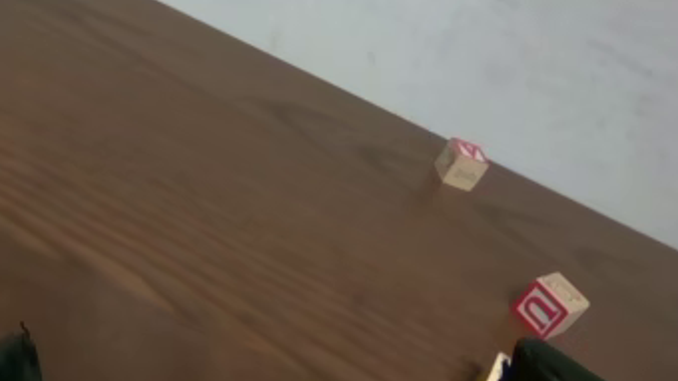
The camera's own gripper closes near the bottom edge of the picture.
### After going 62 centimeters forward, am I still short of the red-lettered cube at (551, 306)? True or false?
false

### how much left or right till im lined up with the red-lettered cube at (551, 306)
17.8 centimeters to the right

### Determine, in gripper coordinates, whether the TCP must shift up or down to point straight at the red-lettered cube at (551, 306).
down

